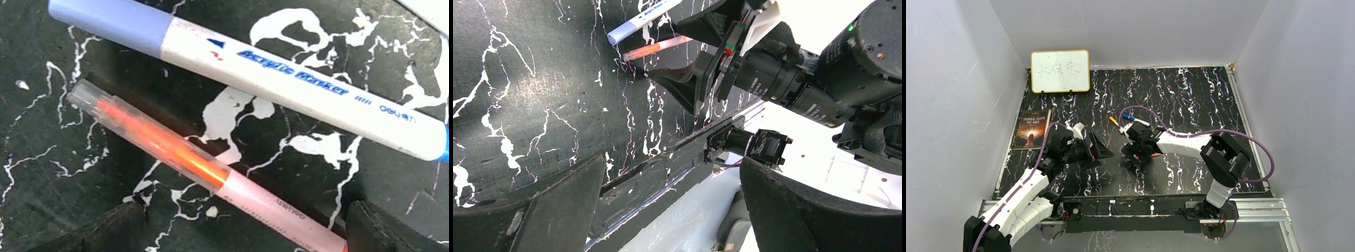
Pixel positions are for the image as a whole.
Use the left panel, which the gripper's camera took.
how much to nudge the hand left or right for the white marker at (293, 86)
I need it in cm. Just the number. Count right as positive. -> +1.6
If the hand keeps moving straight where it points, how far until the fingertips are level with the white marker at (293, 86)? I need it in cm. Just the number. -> 1.2
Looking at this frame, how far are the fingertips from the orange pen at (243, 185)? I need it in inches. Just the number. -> 0.6
